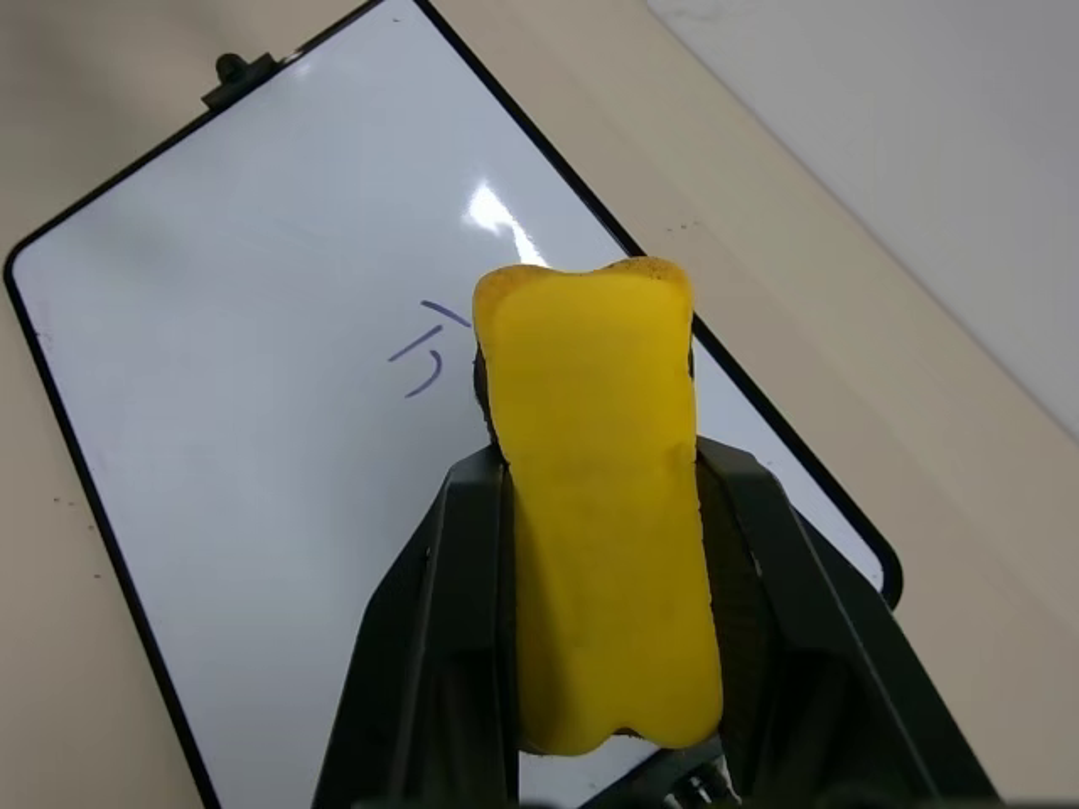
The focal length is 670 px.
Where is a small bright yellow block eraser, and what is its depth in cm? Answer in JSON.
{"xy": [585, 349], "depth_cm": 8.7}
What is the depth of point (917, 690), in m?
0.060
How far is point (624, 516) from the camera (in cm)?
8.1
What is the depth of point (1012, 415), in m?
0.219
